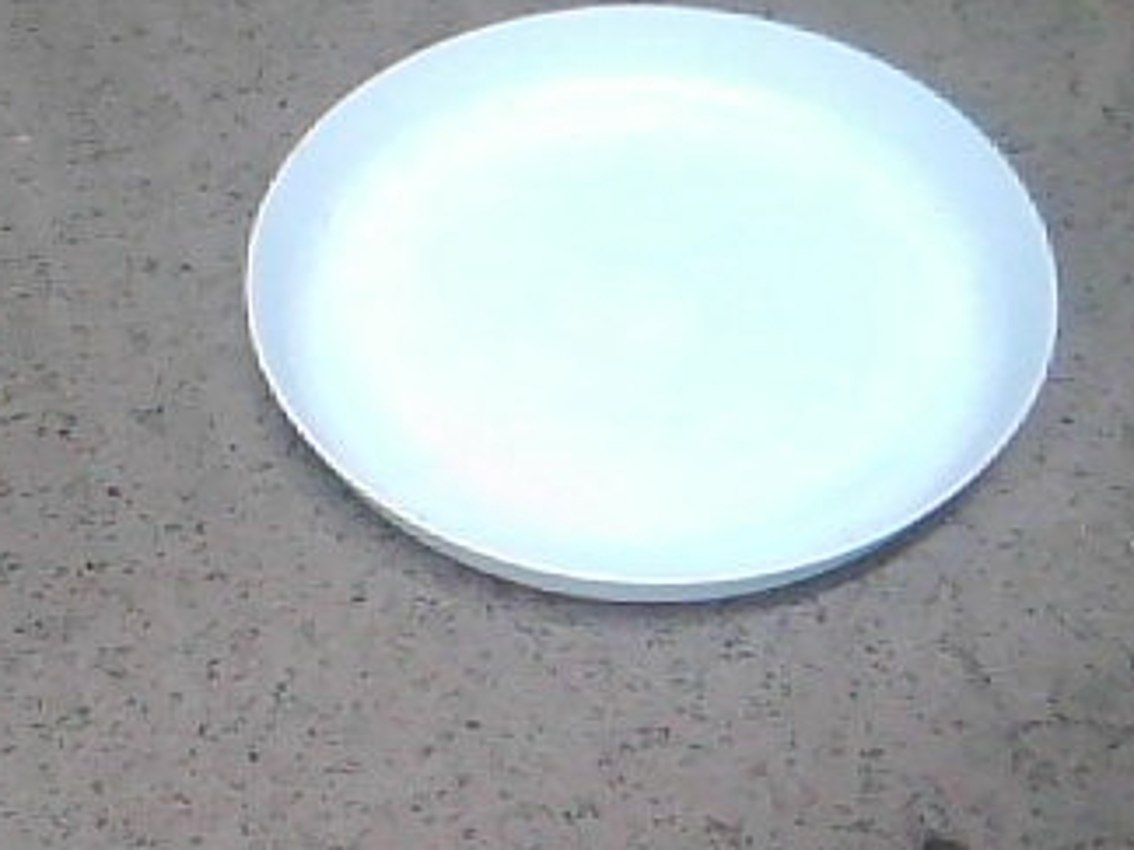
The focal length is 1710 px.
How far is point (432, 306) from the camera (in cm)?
40.8
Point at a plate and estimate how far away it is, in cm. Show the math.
Pixel: (649, 299)
Edges: (250, 304), (1055, 304)
Span in the image = 1055 - 250 = 805 px
Physical span ~ 18.0 cm
Distance from the camera = focal length * physical span / span in the image = 1710 * 18.0 / 805 = 38.2 cm
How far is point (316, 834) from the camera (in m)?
0.335
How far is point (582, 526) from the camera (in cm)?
36.8
